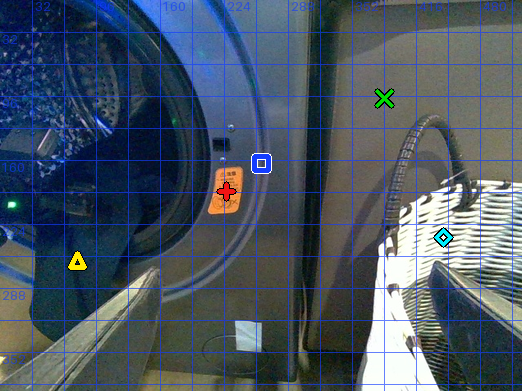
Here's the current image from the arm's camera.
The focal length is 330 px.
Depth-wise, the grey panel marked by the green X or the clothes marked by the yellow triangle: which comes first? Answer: The grey panel is closer to the camera.
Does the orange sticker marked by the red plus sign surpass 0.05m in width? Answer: no
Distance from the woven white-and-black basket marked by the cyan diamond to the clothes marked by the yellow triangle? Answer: I'd say 0.464m.
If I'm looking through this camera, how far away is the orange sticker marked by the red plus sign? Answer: The depth is 0.372m.
